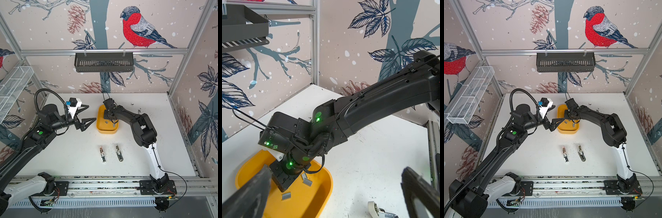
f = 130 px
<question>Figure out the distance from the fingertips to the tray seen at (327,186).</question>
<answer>0.335 meters</answer>
